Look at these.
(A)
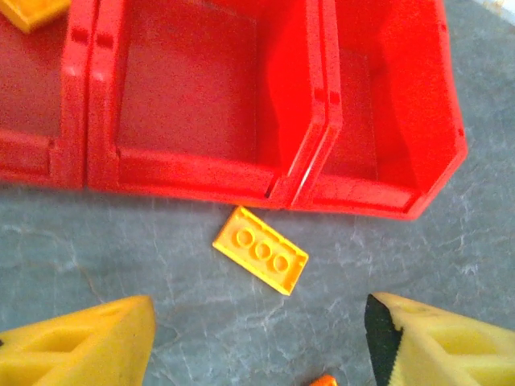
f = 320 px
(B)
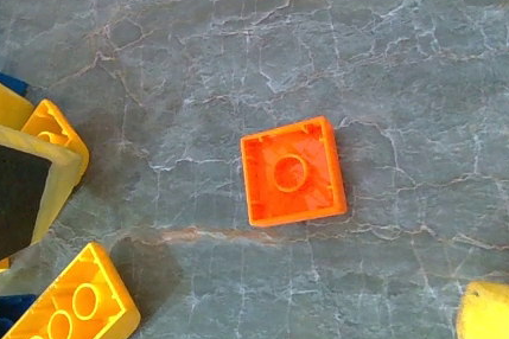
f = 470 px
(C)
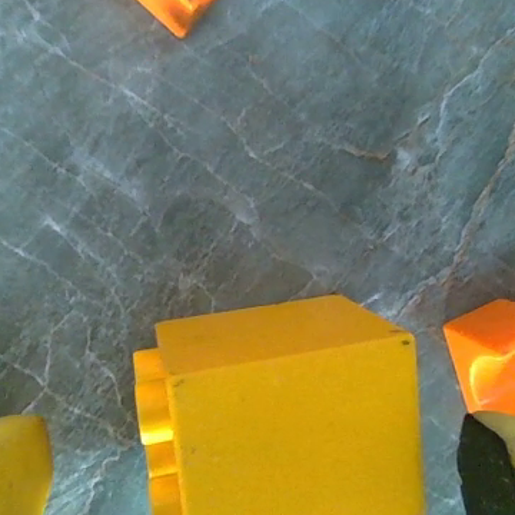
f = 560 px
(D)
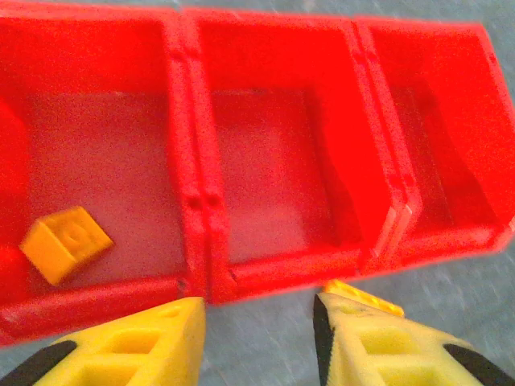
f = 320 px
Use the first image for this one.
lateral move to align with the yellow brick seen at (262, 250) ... right: 0.3 cm
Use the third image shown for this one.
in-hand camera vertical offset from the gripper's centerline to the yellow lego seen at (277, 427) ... up: 1.1 cm
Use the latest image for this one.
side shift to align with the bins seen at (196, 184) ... left: 3.2 cm
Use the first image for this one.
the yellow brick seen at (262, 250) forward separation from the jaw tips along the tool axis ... 11.2 cm
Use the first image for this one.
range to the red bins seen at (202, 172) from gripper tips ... 10.4 cm
